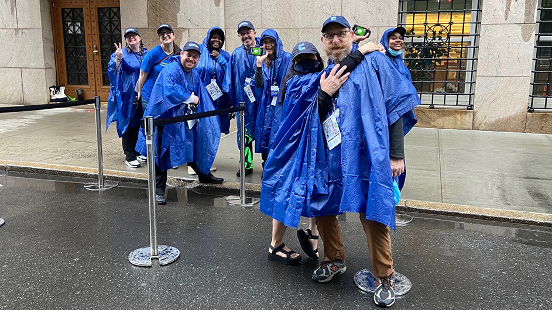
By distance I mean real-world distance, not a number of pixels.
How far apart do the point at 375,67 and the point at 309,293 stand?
1.54 metres

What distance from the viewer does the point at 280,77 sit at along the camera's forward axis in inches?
220

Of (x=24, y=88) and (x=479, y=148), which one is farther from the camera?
(x=24, y=88)

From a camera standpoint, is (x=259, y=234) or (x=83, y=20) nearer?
(x=259, y=234)

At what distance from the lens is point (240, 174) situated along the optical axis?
5.18 m

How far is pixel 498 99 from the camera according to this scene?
898 centimetres

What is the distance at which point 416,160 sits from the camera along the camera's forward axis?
22.3ft

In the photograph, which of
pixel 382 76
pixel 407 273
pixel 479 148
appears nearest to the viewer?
pixel 382 76

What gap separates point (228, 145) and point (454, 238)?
444 centimetres

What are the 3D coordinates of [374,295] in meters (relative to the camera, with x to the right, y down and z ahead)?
(0.64, 0.90, 3.19)

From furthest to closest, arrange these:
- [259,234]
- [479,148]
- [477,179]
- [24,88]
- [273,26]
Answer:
[24,88] → [273,26] → [479,148] → [477,179] → [259,234]

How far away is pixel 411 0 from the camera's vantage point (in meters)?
9.45

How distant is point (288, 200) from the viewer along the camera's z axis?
3.22m

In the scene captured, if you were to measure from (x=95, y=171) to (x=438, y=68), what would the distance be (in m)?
6.70

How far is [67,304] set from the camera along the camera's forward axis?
3.13 metres

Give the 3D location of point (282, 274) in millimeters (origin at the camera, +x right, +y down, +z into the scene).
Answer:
(47, 872, 3619)

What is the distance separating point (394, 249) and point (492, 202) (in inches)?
63.3

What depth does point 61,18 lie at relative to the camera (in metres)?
11.8

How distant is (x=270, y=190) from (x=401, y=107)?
1044 millimetres

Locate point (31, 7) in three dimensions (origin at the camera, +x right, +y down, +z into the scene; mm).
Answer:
(-5660, -3419, 11438)

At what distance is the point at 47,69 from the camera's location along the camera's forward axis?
1180 centimetres

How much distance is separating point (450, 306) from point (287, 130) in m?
1.54

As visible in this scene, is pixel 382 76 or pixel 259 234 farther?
pixel 259 234
